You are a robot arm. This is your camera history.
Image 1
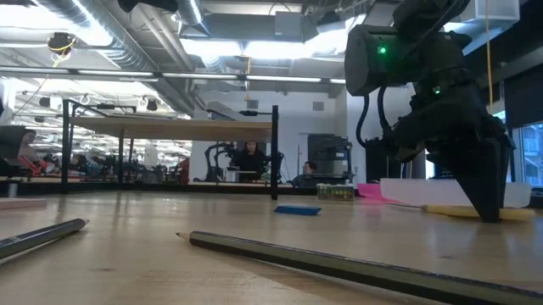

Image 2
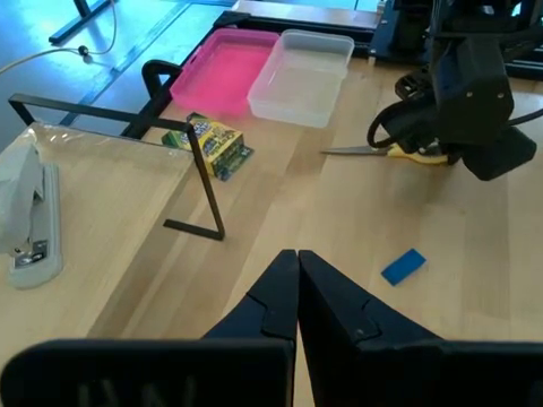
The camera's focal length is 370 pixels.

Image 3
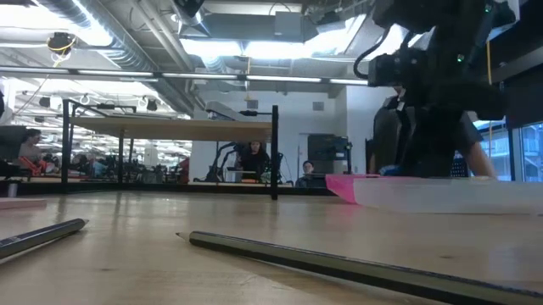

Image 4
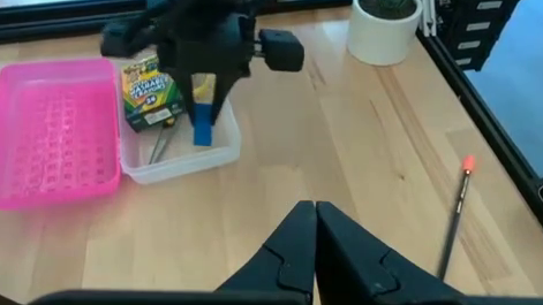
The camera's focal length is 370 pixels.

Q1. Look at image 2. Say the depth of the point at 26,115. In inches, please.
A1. 14.3 inches

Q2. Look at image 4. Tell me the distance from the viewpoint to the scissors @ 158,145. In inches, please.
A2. 18.0 inches

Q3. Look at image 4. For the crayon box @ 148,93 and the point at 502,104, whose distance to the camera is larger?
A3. the point at 502,104

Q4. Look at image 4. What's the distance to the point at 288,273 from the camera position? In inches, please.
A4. 2.5 inches

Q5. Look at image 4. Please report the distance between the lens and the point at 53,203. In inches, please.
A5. 16.1 inches

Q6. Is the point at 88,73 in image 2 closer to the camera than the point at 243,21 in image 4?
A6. no

